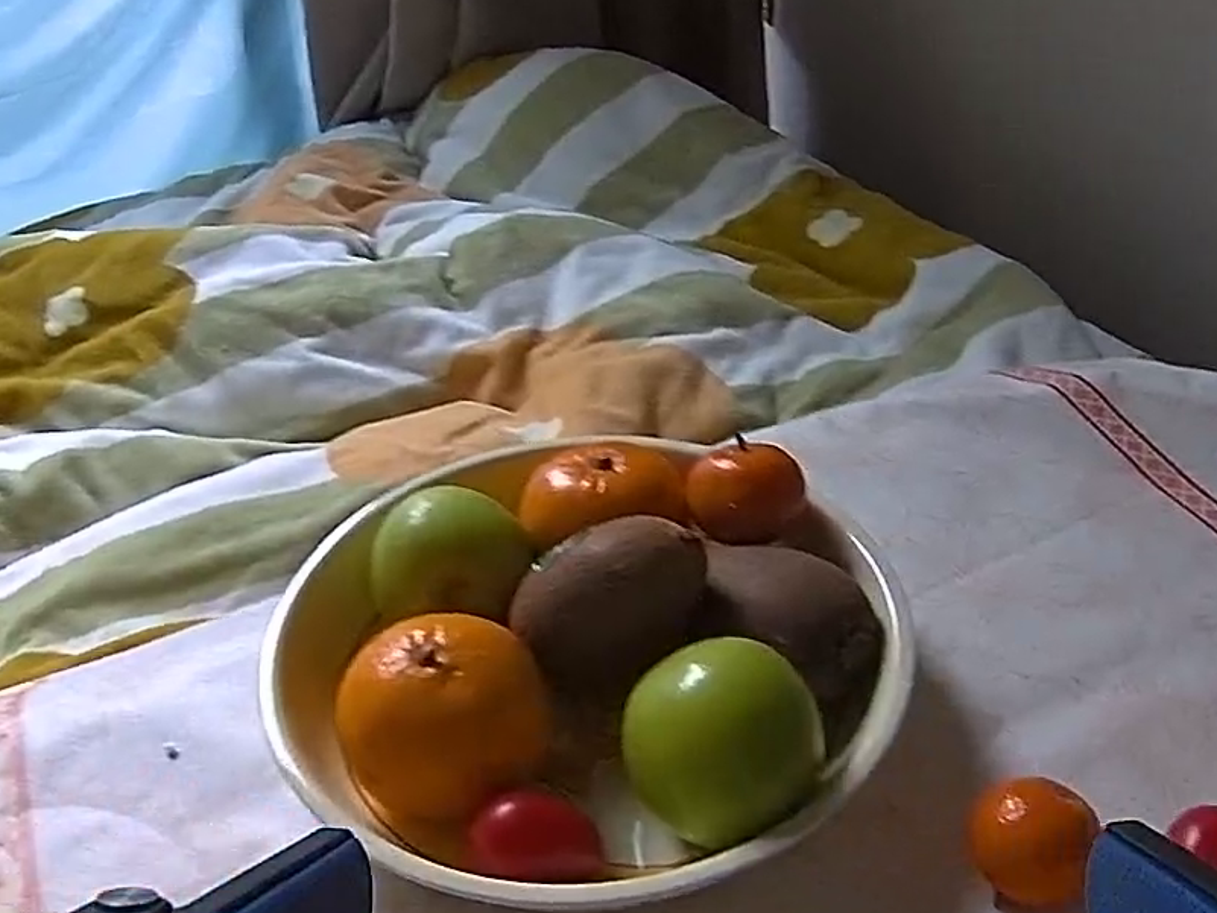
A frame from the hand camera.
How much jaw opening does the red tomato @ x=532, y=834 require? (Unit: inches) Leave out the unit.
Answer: 1.0
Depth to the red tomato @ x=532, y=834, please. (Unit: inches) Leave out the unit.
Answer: 11.3
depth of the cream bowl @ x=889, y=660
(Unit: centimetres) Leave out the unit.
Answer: 33.5
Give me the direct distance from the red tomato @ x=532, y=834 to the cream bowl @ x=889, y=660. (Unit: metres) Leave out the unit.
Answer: 0.118
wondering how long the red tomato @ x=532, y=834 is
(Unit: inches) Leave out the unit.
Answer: 1.4
